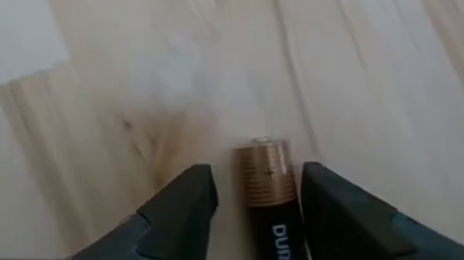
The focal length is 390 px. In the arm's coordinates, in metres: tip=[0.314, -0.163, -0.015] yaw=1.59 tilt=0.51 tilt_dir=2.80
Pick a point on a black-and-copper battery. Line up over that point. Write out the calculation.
Black-and-copper battery: at (265, 173)
Where the gripper would land: (251, 180)
Gap right in the image ≈ -0.003 m
Gap up in the image ≈ 0.002 m
Image right, in the arm's axes = (cos(yaw), sin(yaw)) = (cos(1.59), sin(1.59)) = (-0.019, 1.000)
Image up, in the arm's axes = (-sin(yaw), cos(yaw)) = (-1.000, -0.019)
Move = gap right × image right + gap up × image up = -0.003 × (-0.019, 1.000) + 0.002 × (-1.000, -0.019) = (-0.002, -0.003) m
New position = tip + move = (0.314, -0.163) + (-0.002, -0.003) = (0.312, -0.166) m
Distance to move = √((-0.002)² + (-0.003)²) = 0.004 m
Already lined up (within 0.02 m)? 0.004 < 0.02, so yes
